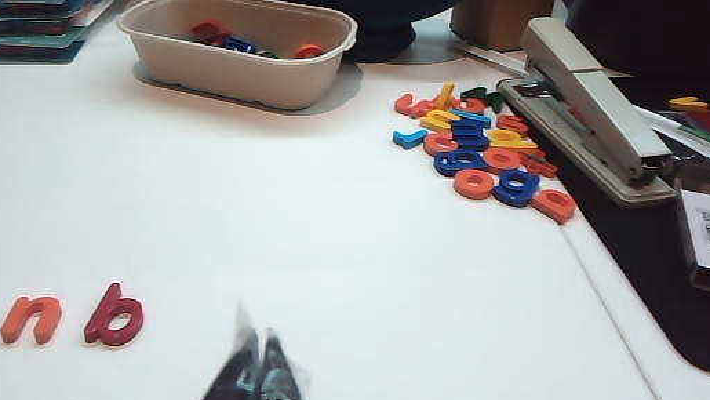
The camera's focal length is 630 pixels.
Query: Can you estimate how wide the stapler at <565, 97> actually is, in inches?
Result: 2in.
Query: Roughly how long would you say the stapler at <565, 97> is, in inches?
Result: 6in.
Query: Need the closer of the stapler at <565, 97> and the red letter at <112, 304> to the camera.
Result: The red letter.
